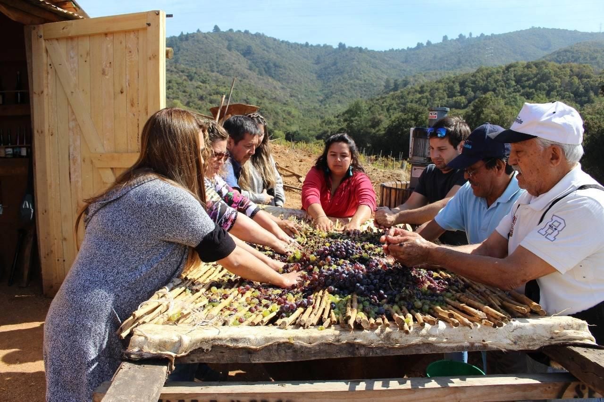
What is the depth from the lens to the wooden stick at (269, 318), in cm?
186.0
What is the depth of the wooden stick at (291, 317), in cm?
183.8
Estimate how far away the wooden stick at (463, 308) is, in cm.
188.4
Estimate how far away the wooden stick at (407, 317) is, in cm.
180.3
